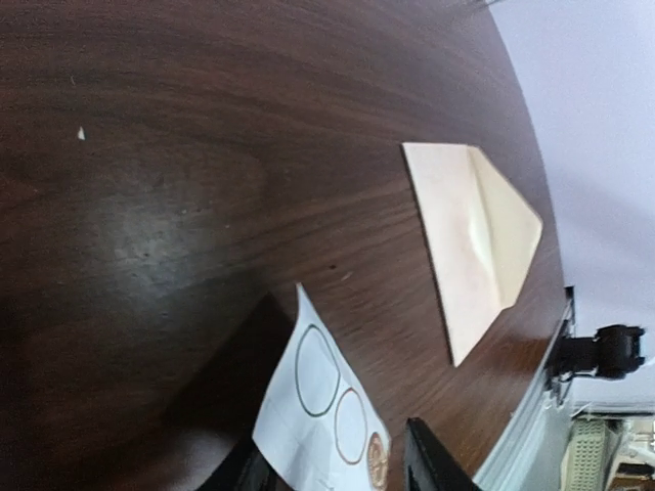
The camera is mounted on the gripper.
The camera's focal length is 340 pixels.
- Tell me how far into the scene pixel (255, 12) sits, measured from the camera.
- 14.6 centimetres
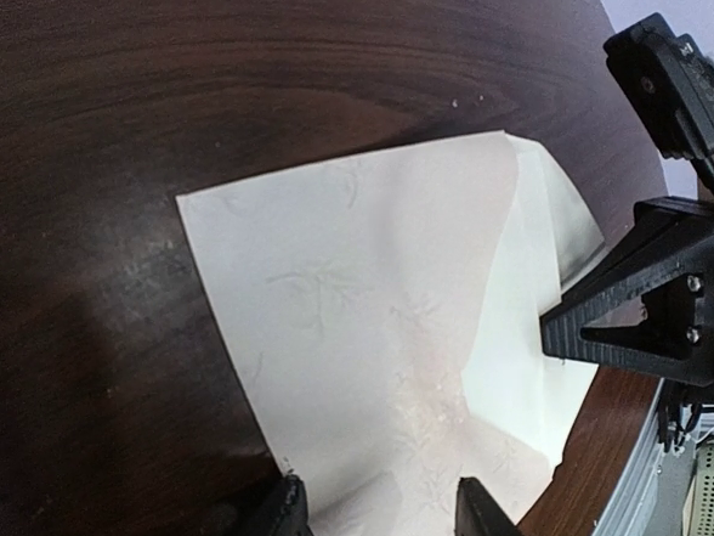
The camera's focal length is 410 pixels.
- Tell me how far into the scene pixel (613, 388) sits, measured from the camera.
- 22.7 centimetres
